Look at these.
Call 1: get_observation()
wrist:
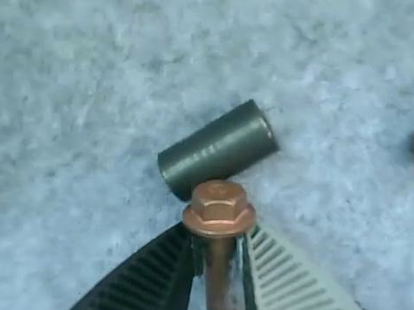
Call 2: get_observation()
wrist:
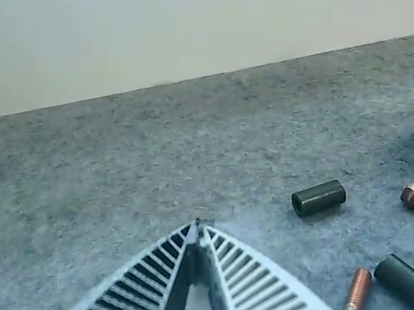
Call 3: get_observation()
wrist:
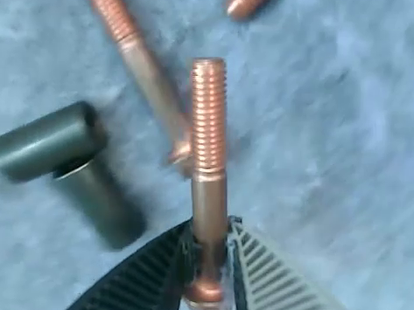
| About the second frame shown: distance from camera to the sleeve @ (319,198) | 27.1 centimetres |
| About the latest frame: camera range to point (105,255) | 16.0 centimetres |
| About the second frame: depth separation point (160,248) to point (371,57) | 34.1 centimetres |
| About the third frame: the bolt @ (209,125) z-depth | 10.7 centimetres |
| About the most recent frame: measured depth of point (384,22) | 11.6 centimetres |
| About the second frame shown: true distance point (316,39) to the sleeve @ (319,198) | 27.0 centimetres |
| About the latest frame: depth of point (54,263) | 16.4 centimetres |
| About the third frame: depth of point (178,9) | 11.9 centimetres |
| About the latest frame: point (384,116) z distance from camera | 12.8 centimetres |
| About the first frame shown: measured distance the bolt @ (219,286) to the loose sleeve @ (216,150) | 4.1 centimetres |
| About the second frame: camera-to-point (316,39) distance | 47.4 centimetres |
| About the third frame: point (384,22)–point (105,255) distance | 13.1 centimetres |
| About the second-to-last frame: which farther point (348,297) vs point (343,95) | point (343,95) |
